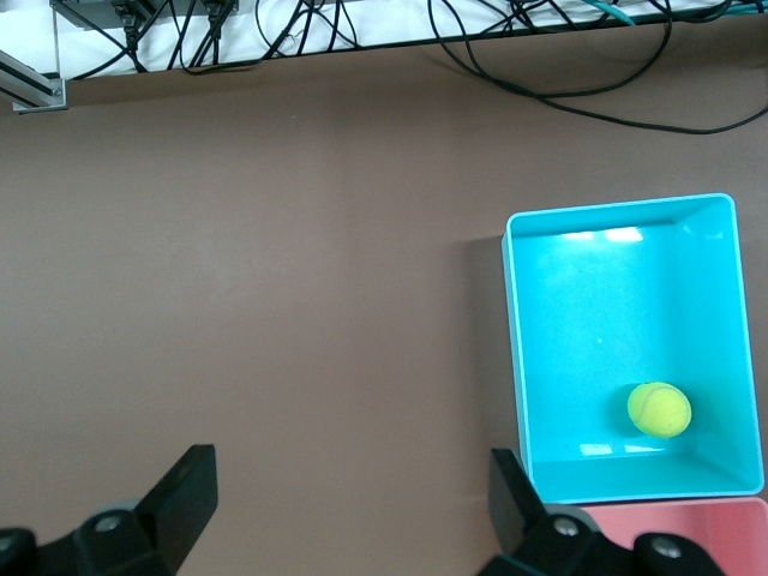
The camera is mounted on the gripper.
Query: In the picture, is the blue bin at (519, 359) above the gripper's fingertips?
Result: Yes
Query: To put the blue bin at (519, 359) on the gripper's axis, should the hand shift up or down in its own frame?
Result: Down
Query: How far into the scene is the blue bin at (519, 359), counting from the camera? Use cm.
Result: 50.6 cm
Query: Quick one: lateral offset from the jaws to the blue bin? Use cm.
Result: Right 15.8 cm
